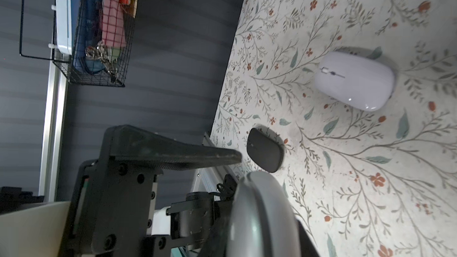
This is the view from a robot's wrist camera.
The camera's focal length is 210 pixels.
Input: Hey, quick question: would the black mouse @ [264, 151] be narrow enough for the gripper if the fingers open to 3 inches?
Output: yep
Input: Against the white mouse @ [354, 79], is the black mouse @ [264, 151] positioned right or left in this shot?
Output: left
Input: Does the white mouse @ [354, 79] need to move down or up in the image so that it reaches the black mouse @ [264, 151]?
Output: down
